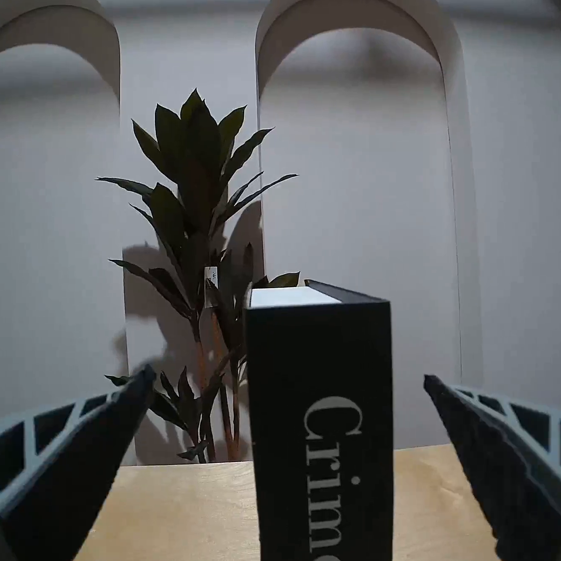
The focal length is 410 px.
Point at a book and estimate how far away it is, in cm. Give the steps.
Position in the image: (321, 408)
Edge pixels: (256, 490), (393, 486)
Size in pixels = √((393 - 256)² + (490 - 486)²) = 137 px
Physical size ≈ 3.9 cm
Distance from the camera = focal length · physical size / size in pixels = 410 · 3.9 / 137 = 11.7 cm
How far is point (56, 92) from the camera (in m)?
1.55
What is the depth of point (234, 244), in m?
1.42
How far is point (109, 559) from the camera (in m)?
0.36
